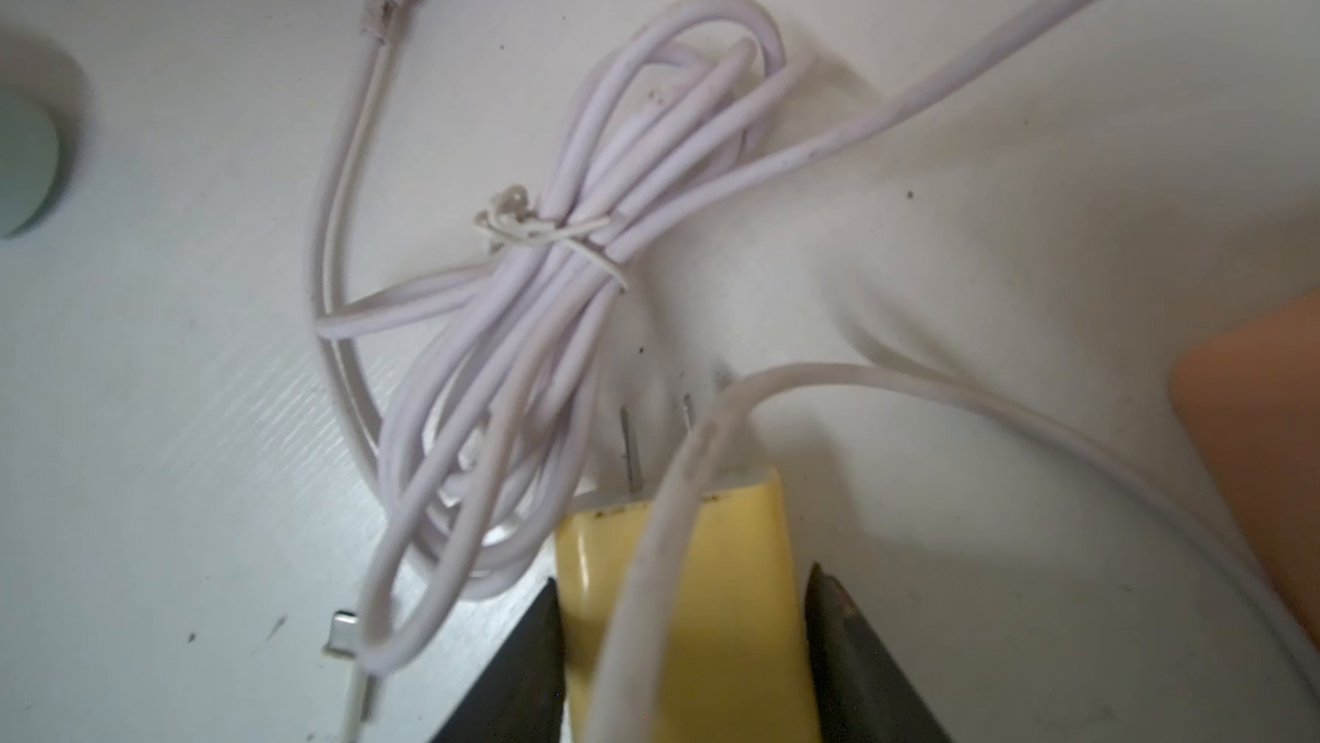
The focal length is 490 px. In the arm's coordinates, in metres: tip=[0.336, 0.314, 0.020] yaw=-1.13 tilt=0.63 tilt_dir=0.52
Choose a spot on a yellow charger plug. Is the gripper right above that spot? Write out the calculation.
Yellow charger plug: at (736, 569)
Going straight down, the gripper lands at: (685, 611)
Gap right in the image ≈ 0.009 m
Gap up in the image ≈ 0.011 m
Image right, in the arm's axes = (cos(yaw), sin(yaw)) = (cos(-1.13), sin(-1.13)) = (0.427, -0.904)
Image up, in the arm's axes = (-sin(yaw), cos(yaw)) = (0.904, 0.427)
Move = gap right × image right + gap up × image up = 0.009 × (0.427, -0.904) + 0.011 × (0.904, 0.427) = (0.014, -0.003) m
Target = tip + move = (0.336, 0.314) + (0.014, -0.003) = (0.350, 0.311) m
Distance to move = √(0.014² + (-0.003)²) = 0.014 m
Lined up (within 0.02 m)? 0.014 < 0.02, so yes
